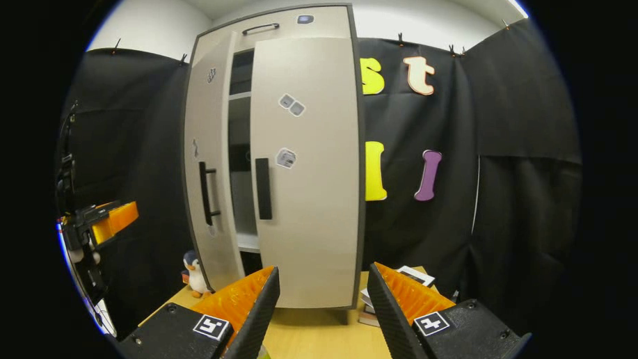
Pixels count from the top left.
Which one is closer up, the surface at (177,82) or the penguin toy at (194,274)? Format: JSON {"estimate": "penguin toy at (194,274)"}
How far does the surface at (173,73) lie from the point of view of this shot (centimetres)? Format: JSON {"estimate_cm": 87.0}
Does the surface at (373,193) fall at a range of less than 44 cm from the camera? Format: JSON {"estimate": false}
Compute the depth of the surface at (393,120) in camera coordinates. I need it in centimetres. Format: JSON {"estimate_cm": 95.7}
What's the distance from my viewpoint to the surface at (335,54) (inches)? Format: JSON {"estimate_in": 17.1}
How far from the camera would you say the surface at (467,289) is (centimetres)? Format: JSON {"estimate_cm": 87.0}
